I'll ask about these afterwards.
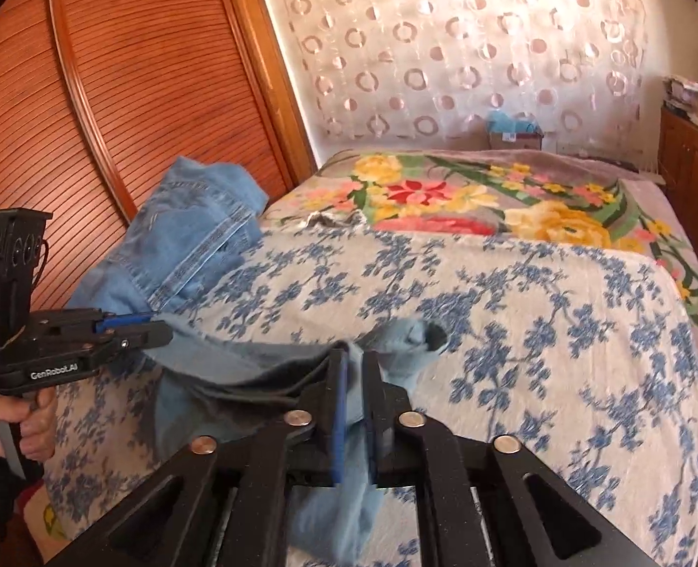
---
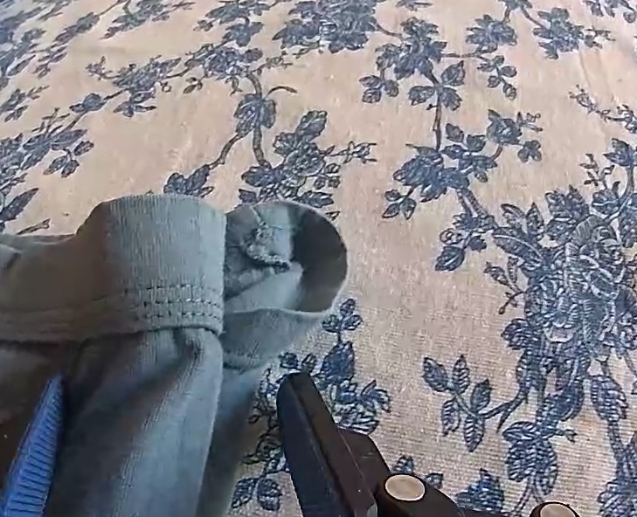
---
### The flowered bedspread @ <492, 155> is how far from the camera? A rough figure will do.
~7 inches

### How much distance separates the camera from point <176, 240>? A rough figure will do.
~4 inches

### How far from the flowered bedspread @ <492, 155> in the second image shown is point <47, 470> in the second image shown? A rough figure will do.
~7 inches

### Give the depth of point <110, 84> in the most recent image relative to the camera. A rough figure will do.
~9 inches

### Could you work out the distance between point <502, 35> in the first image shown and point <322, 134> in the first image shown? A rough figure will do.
~58 inches

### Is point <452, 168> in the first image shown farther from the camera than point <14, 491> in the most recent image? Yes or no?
Yes

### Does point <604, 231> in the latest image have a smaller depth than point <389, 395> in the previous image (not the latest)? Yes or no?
No

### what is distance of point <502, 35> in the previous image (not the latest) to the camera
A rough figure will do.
~45 inches

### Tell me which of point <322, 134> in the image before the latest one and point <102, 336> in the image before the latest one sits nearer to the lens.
Point <102, 336> in the image before the latest one

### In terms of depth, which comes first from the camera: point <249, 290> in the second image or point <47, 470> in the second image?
Point <47, 470> in the second image

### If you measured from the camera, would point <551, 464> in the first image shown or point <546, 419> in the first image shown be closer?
Point <551, 464> in the first image shown

